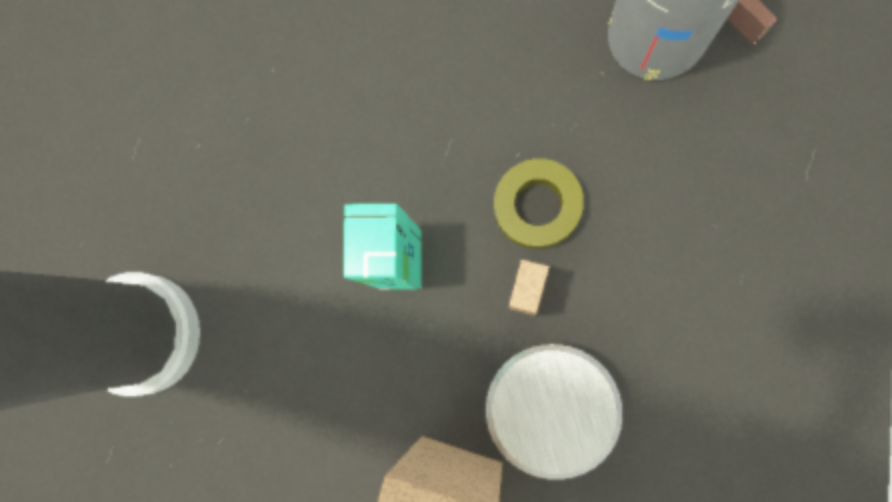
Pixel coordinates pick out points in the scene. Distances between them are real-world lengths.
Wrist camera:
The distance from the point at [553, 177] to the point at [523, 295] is 0.092 m.
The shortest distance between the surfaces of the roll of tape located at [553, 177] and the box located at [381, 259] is 0.053 m.
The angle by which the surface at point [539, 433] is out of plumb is 90°.
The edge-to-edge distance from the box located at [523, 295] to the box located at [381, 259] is 0.064 m.
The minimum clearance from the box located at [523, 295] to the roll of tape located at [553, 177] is 0.015 m.
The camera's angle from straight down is 9°.
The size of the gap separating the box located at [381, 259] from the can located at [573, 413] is 0.078 m.
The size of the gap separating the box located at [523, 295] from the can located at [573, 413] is 0.020 m.
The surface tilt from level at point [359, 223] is 0°.
